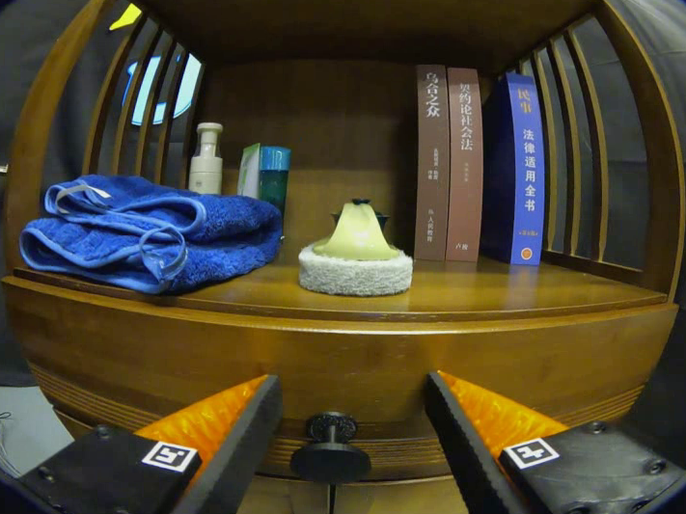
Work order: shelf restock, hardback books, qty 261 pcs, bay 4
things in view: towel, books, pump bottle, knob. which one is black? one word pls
Knob
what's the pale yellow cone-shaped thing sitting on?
It's sitting on a fuzzy white round pad.
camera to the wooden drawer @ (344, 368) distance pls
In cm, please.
approximately 13.4 cm
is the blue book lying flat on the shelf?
No, the blue book is standing upright.
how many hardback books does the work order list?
The work order lists 261 pcs.
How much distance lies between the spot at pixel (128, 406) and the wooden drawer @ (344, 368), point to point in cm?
approximately 14.1 cm
